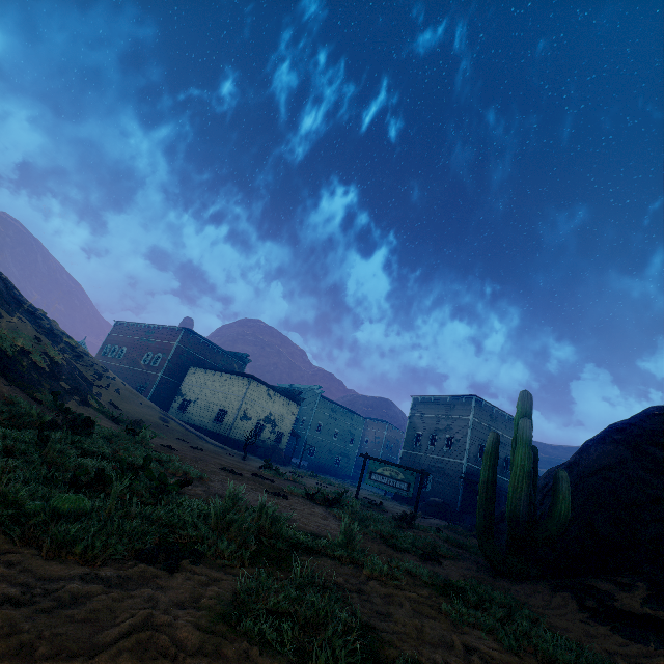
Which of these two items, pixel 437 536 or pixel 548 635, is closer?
pixel 548 635

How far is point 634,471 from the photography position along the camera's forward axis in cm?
817

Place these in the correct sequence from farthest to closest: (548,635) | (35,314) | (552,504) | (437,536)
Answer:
(35,314), (437,536), (552,504), (548,635)

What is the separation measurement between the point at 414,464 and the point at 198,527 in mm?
33558

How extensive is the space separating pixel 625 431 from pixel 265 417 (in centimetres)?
3259

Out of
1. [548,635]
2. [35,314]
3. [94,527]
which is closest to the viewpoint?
[94,527]

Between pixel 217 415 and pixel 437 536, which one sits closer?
pixel 437 536

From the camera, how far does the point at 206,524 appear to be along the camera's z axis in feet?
13.6

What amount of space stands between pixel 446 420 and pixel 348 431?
2839 centimetres

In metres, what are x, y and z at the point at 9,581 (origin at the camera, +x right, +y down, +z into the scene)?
(-1.81, 1.40, 1.87)

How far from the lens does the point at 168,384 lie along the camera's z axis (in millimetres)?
39312

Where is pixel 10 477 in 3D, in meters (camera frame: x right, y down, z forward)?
(-2.99, 1.36, 3.10)

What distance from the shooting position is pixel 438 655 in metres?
2.66

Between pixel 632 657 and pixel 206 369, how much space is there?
38.8 meters

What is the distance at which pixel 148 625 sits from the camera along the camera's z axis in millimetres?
1888

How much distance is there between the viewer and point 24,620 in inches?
63.7

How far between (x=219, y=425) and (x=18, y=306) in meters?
19.3

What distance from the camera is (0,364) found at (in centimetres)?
958

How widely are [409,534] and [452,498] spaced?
23872mm

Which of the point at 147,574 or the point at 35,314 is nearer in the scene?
the point at 147,574

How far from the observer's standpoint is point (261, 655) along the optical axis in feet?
6.35

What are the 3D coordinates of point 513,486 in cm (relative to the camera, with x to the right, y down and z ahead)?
(380, 323, 696)

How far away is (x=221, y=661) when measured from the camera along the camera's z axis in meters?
1.79
